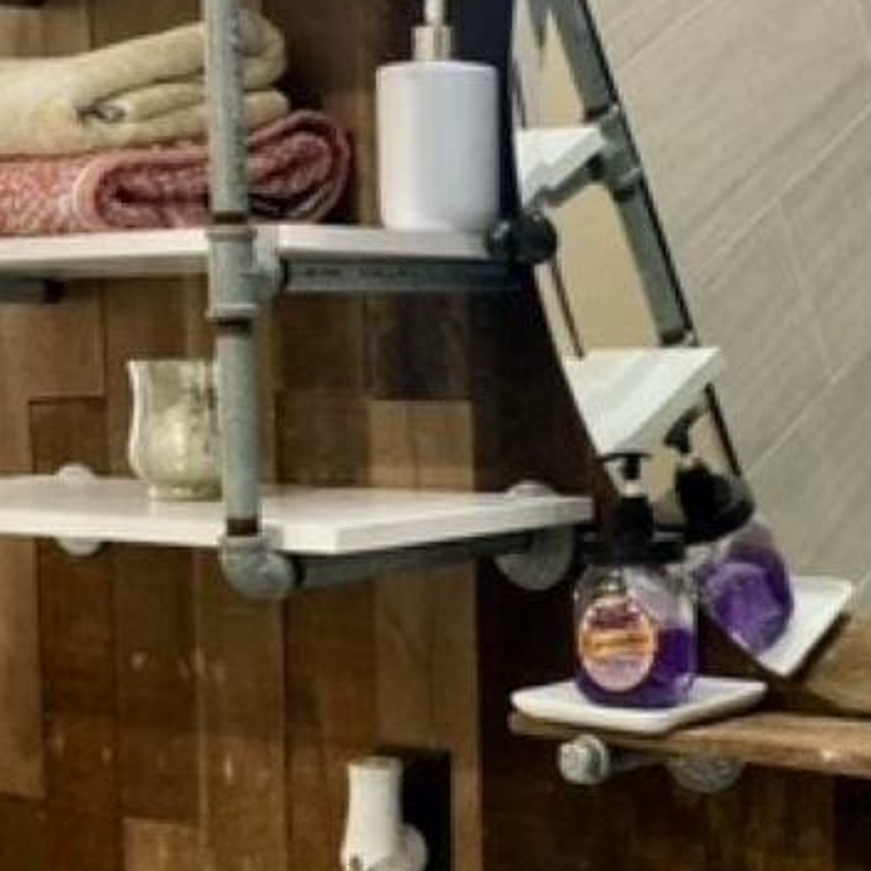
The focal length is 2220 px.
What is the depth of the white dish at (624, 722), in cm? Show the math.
Edge pixels: (511, 711), (758, 706)
Physical size ≈ 15.7 cm
Size in pixels = √((758 − 511)² + (711 − 706)²) = 247 px
Depth = focal length × physical size / size in pixels = 2220 × 15.7 / 247 = 141.1 cm
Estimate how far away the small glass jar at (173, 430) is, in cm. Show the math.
Edge pixels: (175, 359), (174, 499)
Physical size ≈ 10.2 cm
Size in pixels = √((175 − 174)² + (499 − 359)²) = 140 px
Depth = focal length × physical size / size in pixels = 2220 × 10.2 / 140 = 161.7 cm
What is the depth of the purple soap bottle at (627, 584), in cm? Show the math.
Edge pixels: (636, 484), (635, 710)
Physical size ≈ 14.4 cm
Size in pixels = √((636 − 635)² + (710 − 484)²) = 226 px
Depth = focal length × physical size / size in pixels = 2220 × 14.4 / 226 = 141.5 cm
